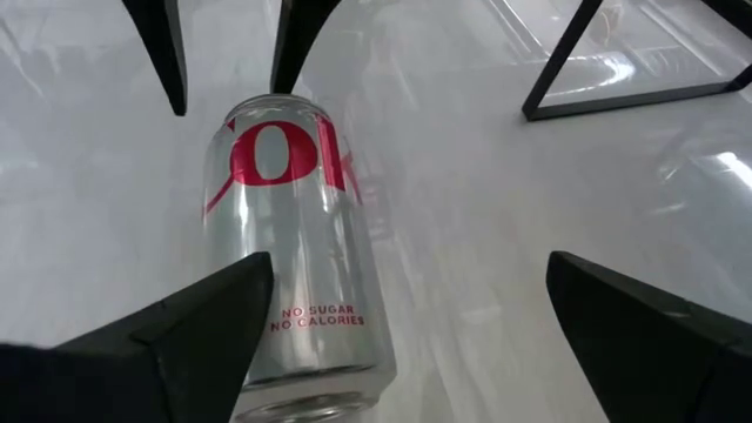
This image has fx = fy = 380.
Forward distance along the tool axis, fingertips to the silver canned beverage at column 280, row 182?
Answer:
about 0.019 m
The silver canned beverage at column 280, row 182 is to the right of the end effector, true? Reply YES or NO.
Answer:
NO
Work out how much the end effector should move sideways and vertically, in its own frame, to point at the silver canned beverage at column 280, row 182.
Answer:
0.040 m left, then 0.022 m up
